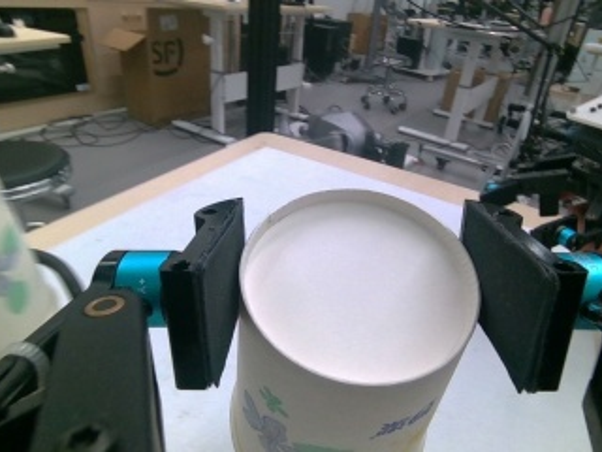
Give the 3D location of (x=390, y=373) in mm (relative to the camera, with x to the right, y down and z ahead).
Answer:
(16, 27, 74)

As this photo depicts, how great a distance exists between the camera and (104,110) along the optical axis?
2.73 meters

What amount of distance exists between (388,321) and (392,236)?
0.02m

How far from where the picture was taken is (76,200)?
5.723ft

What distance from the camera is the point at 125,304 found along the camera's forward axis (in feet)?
0.23

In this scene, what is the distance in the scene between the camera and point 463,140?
280.5 cm

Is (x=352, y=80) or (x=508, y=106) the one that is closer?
(x=508, y=106)

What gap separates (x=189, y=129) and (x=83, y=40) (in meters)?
0.81

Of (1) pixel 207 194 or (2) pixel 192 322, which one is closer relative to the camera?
(2) pixel 192 322

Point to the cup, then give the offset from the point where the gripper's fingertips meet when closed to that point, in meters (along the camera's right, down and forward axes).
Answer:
(345,387), offset (-0.006, 0.021, -0.041)

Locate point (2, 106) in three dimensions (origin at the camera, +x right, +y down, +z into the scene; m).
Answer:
(-1.633, -0.656, 2.285)

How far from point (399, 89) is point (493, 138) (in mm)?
1266

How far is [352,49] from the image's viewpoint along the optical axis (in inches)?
175.90

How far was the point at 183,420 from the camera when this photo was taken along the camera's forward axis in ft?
0.91

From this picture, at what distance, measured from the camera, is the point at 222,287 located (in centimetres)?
8.5

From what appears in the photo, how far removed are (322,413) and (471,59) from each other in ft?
9.23

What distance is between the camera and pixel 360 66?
433.9 centimetres

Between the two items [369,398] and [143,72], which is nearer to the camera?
[369,398]
